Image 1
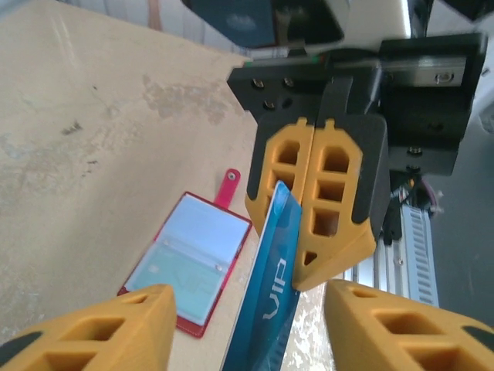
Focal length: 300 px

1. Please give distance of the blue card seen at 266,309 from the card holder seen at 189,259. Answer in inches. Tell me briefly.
11.1 inches or so.
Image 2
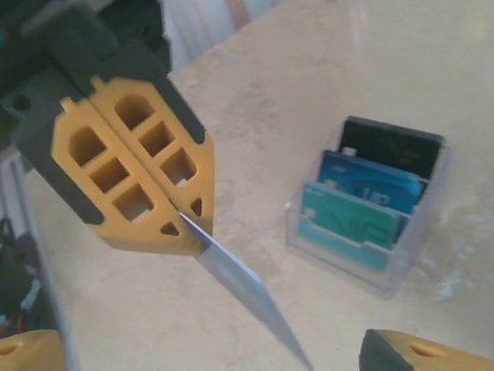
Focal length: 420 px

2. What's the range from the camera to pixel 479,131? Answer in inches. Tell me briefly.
Pixel 479,131 sits about 16.9 inches away.
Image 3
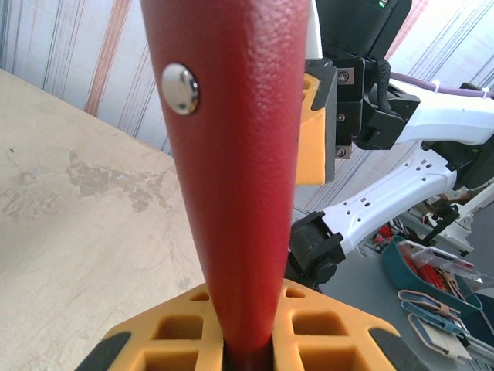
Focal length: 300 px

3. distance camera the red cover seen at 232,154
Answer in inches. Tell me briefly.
It's about 1.6 inches away.
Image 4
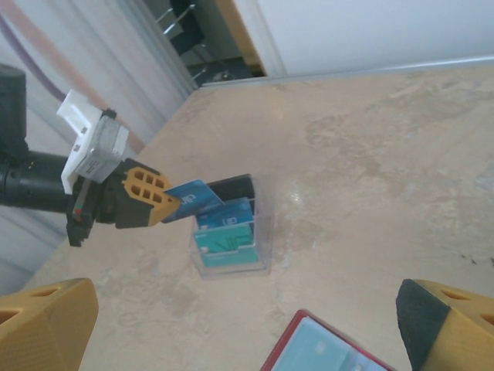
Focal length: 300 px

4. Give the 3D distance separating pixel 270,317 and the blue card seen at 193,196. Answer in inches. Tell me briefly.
Somewhere around 6.7 inches.
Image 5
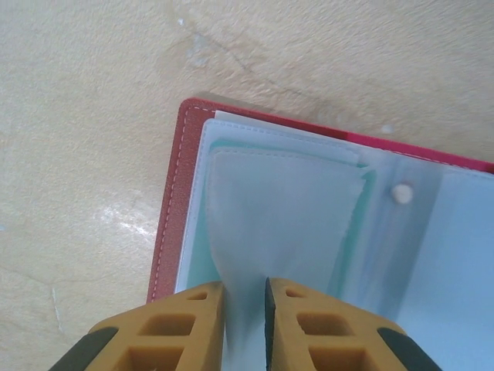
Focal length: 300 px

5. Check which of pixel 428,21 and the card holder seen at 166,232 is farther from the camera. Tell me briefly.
The card holder seen at 166,232 is more distant.
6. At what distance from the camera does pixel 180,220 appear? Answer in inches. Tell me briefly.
Roughly 4.6 inches.
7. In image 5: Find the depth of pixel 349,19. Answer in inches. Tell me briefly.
Looks like 3.8 inches.
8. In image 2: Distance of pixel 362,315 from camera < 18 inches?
Yes.
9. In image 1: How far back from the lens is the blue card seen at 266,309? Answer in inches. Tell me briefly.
It's 3.7 inches away.
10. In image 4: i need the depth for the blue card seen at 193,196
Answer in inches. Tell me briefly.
I'd say 13.1 inches.
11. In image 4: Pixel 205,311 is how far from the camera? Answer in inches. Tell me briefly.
Looks like 15.9 inches.
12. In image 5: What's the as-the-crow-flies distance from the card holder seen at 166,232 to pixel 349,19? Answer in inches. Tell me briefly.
Just about 3.9 inches.
